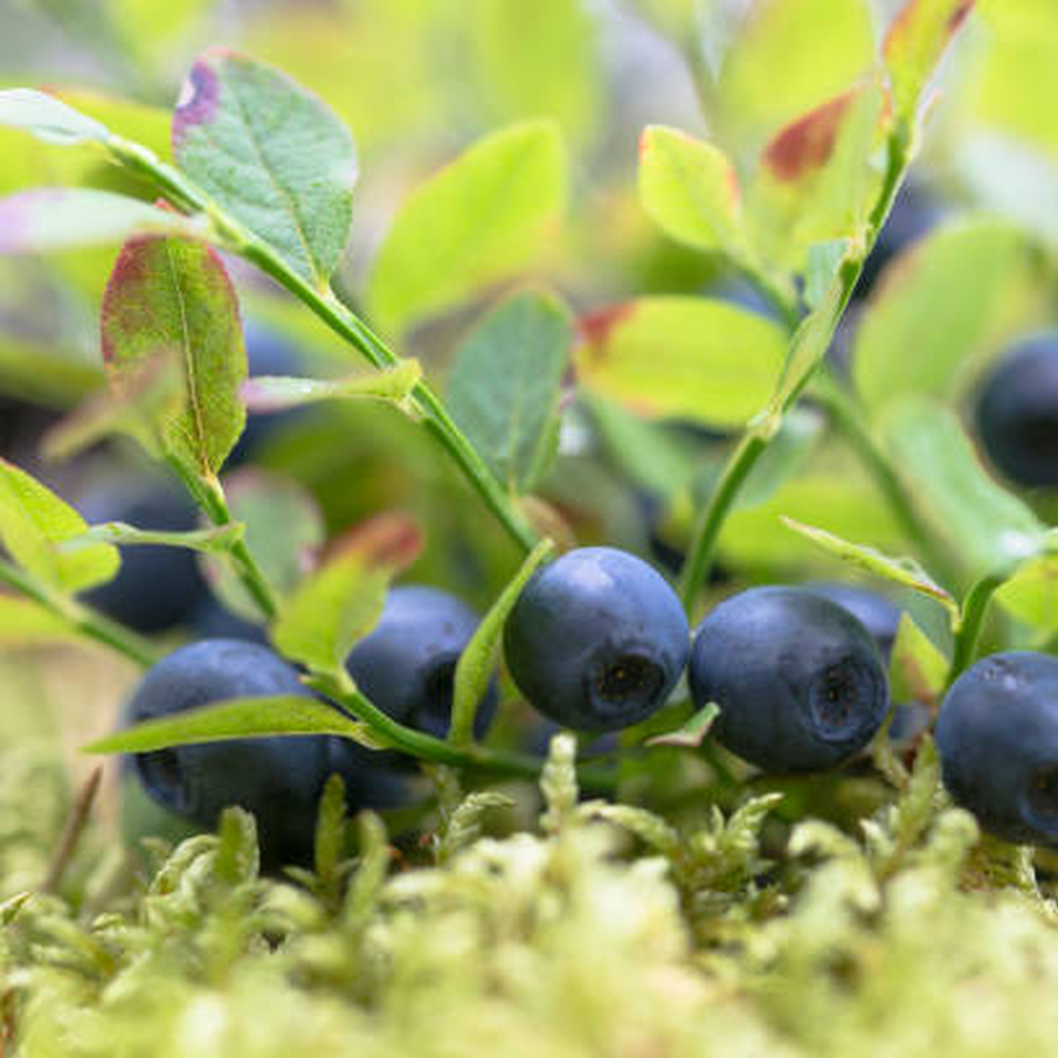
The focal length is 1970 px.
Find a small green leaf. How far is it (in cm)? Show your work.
Location: (234, 724)
Edge pixels: (84, 748), (361, 724)
Size in pixels = sqrt((361 - 84)^2 + (748 - 724)^2) = 278 px
Actual size ≈ 1.1 cm
Distance from the camera = focal length * actual size / size in pixels = 1970 * 1.1 / 278 = 7.8 cm
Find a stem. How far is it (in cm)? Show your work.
Location: (338, 325)
Edge pixels: (115, 143), (535, 538)
Size in pixels = sqrt((535 - 115)^2 + (538 - 143)^2) = 577 px
Actual size ≈ 2.3 cm
Distance from the camera = focal length * actual size / size in pixels = 1970 * 2.3 / 577 = 7.9 cm
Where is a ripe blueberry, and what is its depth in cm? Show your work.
Location: (234, 761)
Edge pixels: (167, 657), (304, 854)
Size in pixels = sqrt((304 - 167)^2 + (854 - 657)^2) = 240 px
Actual size ≈ 1.0 cm
Distance from the camera = focal length * actual size / size in pixels = 1970 * 1.0 / 240 = 8.2 cm
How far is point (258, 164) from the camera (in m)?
0.08
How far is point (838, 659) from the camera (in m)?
0.08
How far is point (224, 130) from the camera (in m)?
0.08
